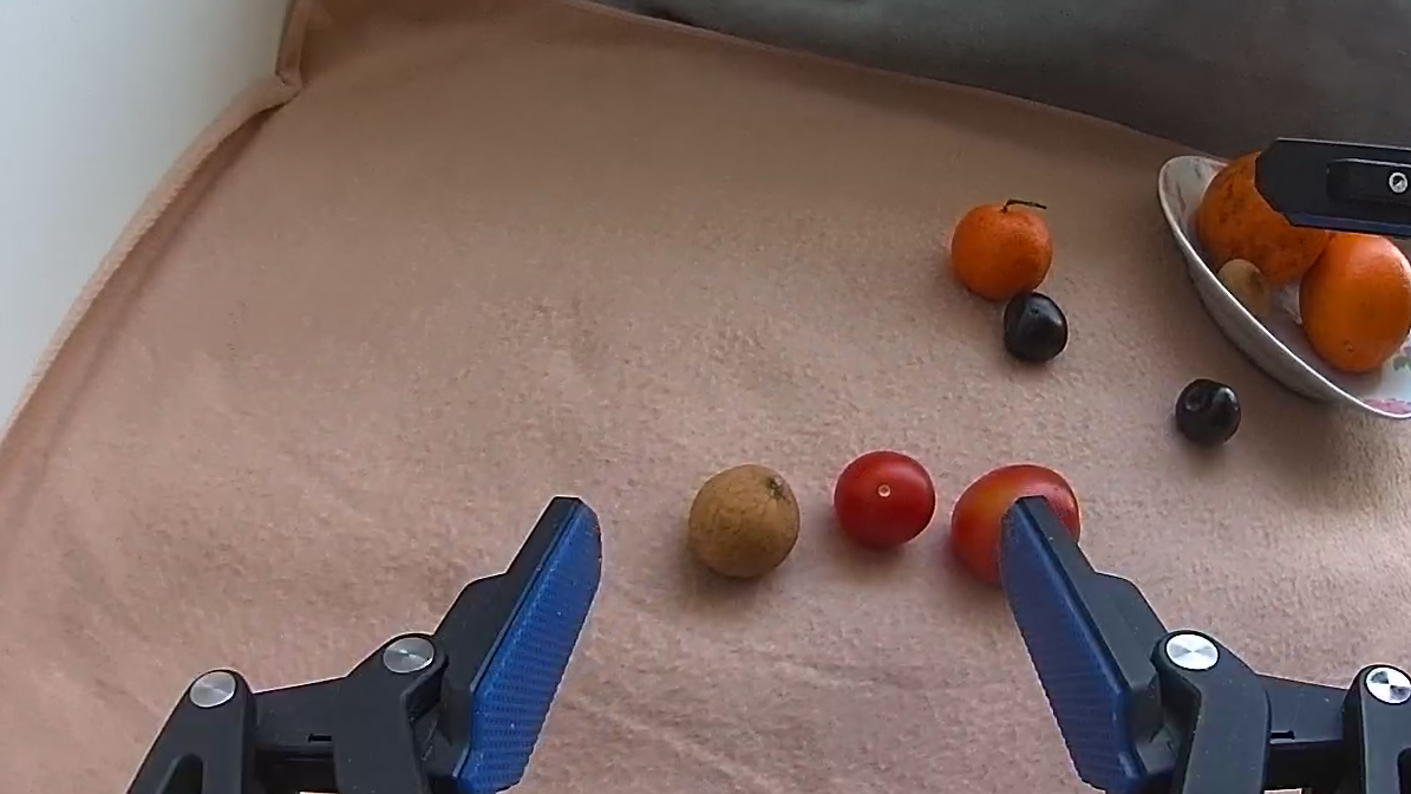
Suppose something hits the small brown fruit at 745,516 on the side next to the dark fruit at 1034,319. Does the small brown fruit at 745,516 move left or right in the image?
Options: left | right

left

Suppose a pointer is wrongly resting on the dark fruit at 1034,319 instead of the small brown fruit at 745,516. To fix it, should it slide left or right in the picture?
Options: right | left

left

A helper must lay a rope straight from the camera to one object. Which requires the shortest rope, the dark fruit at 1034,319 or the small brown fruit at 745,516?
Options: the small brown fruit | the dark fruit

the small brown fruit

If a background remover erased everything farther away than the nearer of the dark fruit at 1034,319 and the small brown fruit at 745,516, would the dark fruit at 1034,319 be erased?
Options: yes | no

yes

